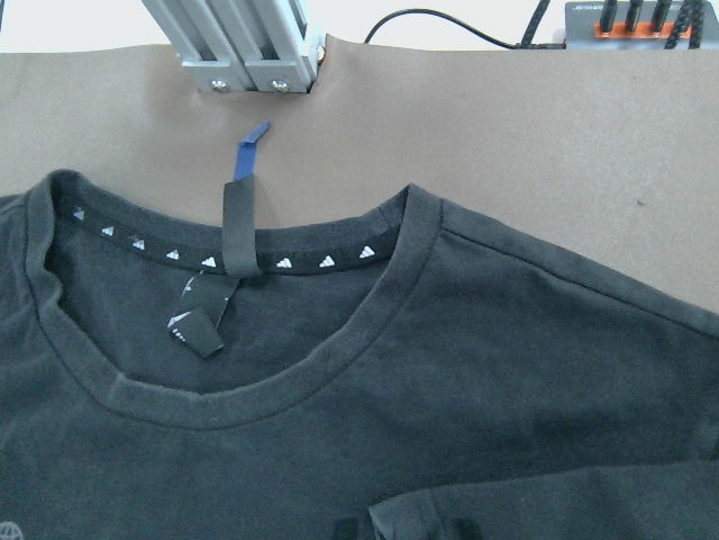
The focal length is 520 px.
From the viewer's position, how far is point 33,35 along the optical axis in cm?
46.3

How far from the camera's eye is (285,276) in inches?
9.34

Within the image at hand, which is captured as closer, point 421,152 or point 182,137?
point 421,152

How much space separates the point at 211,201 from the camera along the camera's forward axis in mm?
261

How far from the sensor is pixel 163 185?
268 millimetres

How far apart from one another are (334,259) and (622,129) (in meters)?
0.14

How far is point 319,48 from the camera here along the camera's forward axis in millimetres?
259

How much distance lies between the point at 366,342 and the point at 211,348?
0.07 m

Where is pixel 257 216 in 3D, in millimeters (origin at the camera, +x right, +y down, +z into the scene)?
(-50, -25, 254)

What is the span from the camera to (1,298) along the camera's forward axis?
0.851ft

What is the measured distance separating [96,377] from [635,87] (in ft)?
0.93

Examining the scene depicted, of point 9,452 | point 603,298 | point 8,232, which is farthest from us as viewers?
point 8,232

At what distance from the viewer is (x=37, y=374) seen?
0.796 ft

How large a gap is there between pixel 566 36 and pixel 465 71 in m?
0.13

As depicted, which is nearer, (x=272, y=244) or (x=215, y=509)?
(x=215, y=509)

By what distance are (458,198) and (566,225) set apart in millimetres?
49

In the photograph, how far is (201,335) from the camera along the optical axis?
0.23m

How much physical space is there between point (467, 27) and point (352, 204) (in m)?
0.19

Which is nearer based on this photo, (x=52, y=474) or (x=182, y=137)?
(x=52, y=474)

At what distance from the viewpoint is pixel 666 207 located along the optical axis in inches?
8.80

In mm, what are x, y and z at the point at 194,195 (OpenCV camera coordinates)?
(-84, -37, 263)

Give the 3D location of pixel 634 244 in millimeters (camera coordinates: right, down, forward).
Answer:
(116, -10, 221)

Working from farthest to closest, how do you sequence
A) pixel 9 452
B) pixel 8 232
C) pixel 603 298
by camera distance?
pixel 8 232, pixel 9 452, pixel 603 298
